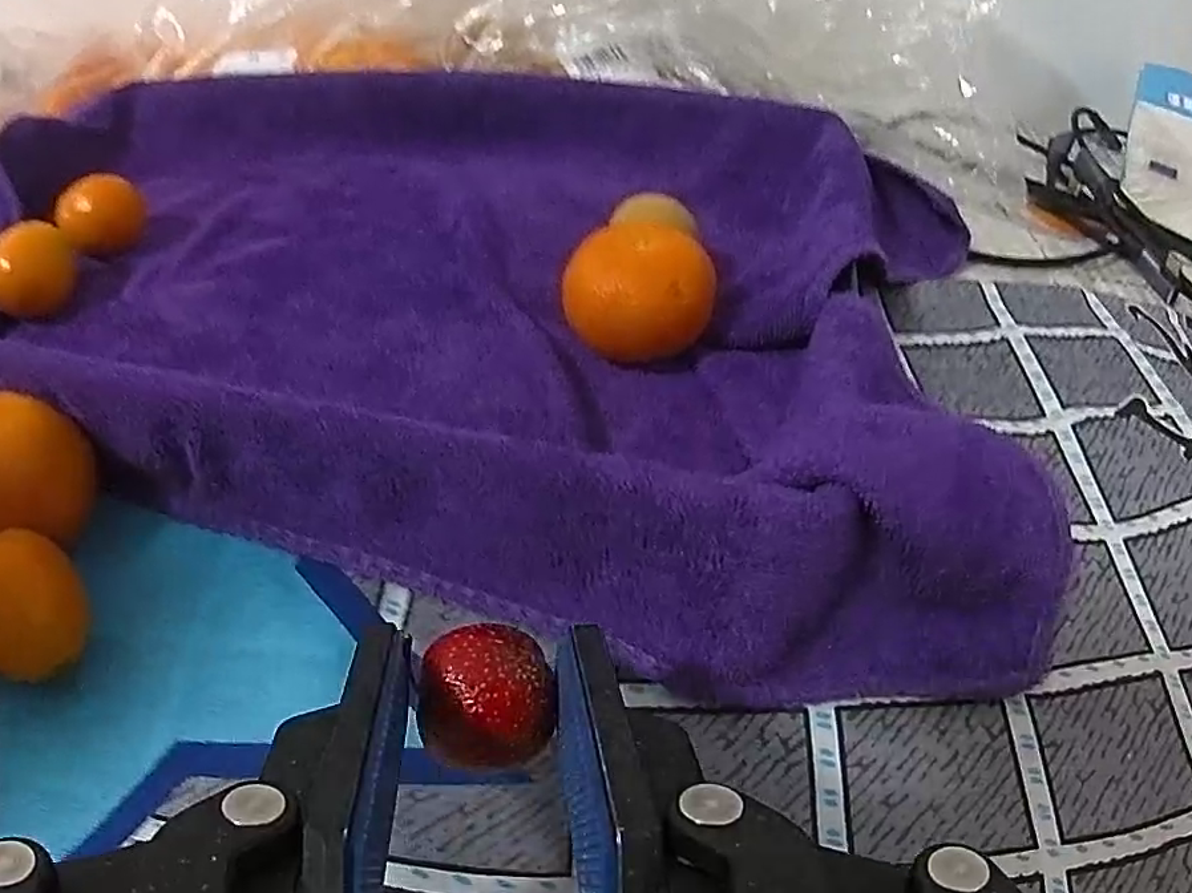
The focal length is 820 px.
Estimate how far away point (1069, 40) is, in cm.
34.8
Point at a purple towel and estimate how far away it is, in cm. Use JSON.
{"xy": [335, 360], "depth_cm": 21.9}
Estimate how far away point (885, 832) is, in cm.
11.7
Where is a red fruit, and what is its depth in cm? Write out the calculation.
Pixel: (483, 678)
Opposite edges: (487, 623), (487, 768)
Apparent size = 768 - 623 = 145 px
True size ≈ 2.1 cm
Distance = focal length × true size / apparent size = 820 × 2.1 / 145 = 11.9 cm
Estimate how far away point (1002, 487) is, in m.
0.131
